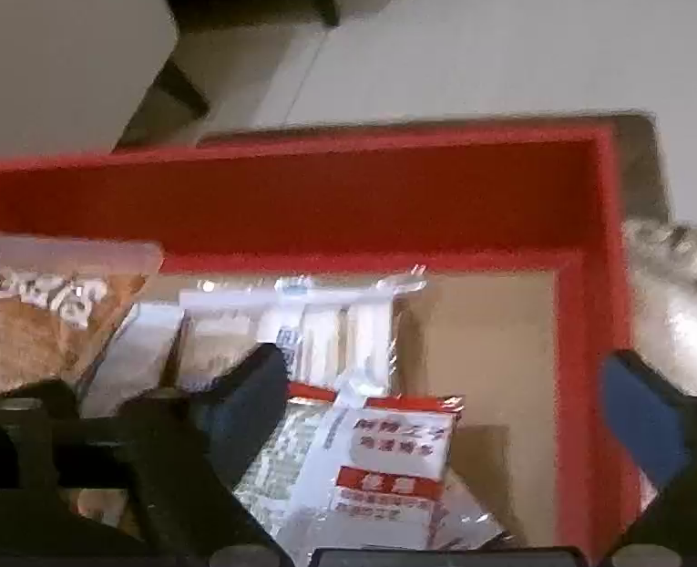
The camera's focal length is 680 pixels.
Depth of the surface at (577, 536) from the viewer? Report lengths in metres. Roughly 0.206 m
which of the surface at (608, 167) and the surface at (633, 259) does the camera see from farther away The surface at (633, 259)
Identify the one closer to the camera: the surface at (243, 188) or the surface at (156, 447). The surface at (156, 447)
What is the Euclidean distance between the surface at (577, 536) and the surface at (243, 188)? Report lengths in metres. Roughly 0.179 m
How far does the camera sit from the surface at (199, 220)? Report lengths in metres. Roughly 0.288 m
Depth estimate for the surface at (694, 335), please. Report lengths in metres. Roughly 0.237 m
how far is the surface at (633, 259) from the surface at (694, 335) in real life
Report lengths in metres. Roughly 0.046 m
